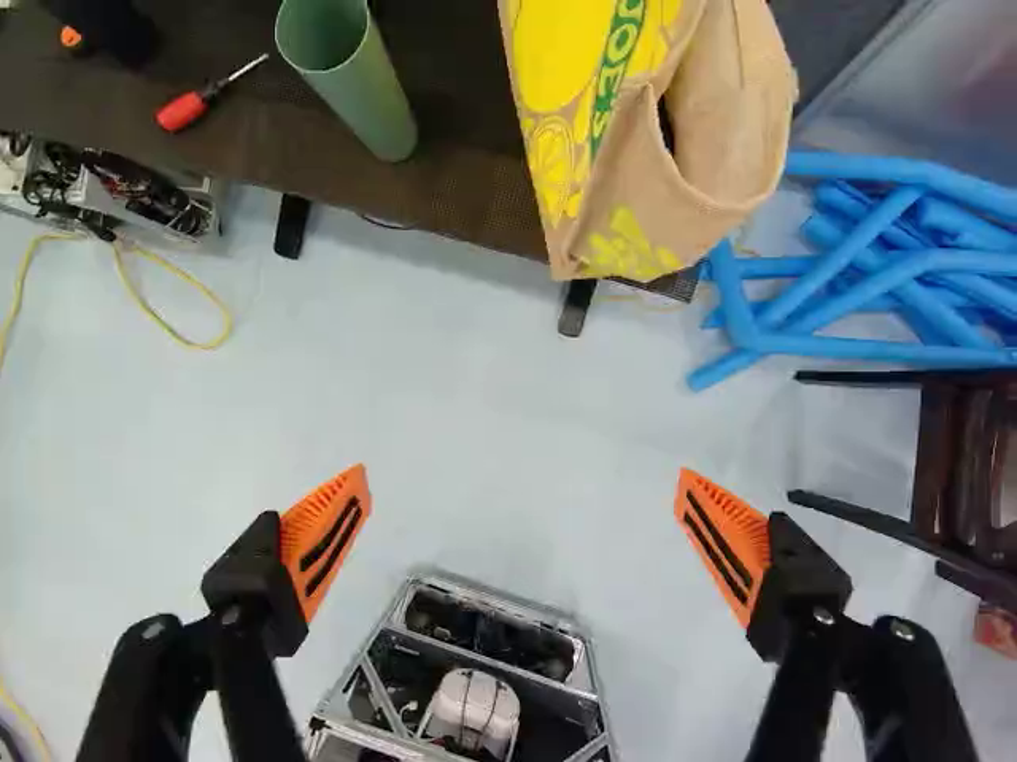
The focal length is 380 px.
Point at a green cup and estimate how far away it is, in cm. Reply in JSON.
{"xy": [348, 72], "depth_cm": 33.9}
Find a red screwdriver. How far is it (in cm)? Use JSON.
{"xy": [185, 111], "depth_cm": 48.4}
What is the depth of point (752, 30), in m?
0.213
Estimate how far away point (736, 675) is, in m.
1.120
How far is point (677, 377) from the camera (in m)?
1.120
